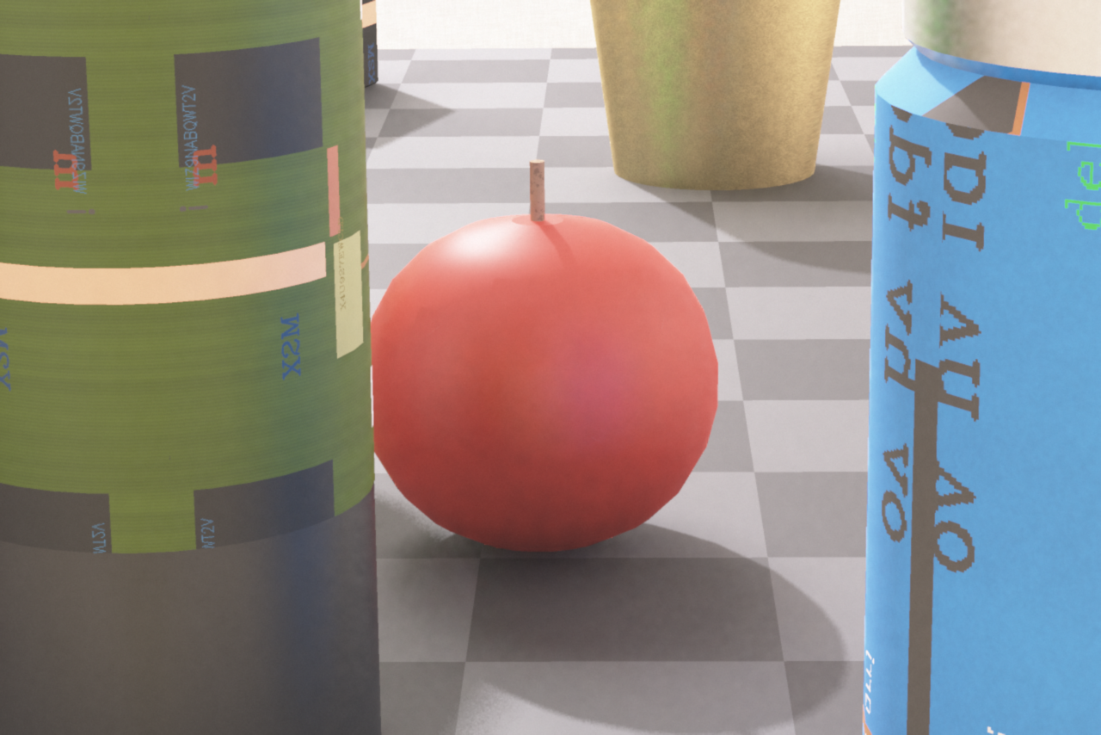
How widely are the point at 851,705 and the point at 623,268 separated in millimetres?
89

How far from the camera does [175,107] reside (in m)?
0.357

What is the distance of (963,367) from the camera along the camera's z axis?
1.097ft

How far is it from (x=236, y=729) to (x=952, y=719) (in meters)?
0.096

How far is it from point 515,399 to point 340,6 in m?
0.107

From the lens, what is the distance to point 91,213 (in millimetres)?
359

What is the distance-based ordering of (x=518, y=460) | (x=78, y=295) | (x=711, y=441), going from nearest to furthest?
(x=78, y=295) → (x=518, y=460) → (x=711, y=441)

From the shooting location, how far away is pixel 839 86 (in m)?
0.950

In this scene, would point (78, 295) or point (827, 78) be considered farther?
point (827, 78)

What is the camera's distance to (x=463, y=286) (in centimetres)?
47.1

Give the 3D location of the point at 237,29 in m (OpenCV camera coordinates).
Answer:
(-0.039, -0.042, 0.358)

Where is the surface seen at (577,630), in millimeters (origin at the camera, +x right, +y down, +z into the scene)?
(4, 42, 456)

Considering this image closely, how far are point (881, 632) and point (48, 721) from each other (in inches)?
4.35

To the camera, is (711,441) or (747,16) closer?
(711,441)

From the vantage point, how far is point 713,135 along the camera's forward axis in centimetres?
78.2

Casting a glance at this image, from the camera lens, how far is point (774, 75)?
0.779 meters

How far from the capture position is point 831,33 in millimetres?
793

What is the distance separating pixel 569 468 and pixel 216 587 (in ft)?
0.342

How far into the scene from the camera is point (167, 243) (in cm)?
36.1

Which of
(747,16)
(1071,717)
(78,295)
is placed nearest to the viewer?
(1071,717)

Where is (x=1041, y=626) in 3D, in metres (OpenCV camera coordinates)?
(0.057, 0.030, 0.334)

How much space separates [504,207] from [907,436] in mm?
430

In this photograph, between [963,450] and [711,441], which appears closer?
[963,450]
